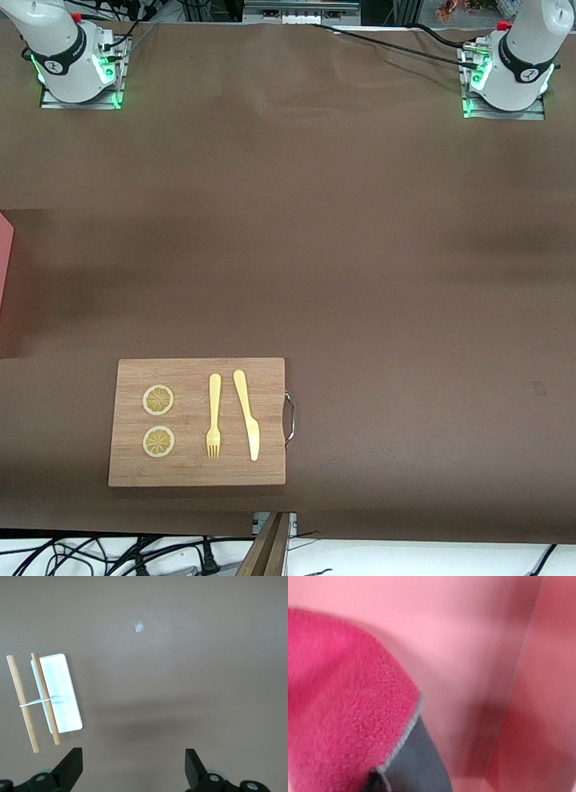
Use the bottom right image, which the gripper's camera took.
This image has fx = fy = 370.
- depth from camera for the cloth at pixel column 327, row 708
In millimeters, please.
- 188 mm
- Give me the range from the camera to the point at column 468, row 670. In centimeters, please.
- 28.0 cm
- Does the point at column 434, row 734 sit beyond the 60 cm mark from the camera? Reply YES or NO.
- NO
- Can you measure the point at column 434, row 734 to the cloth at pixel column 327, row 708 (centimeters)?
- 13.1 cm
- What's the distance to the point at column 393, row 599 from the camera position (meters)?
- 0.246 m
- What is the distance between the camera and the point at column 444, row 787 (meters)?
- 0.204 m
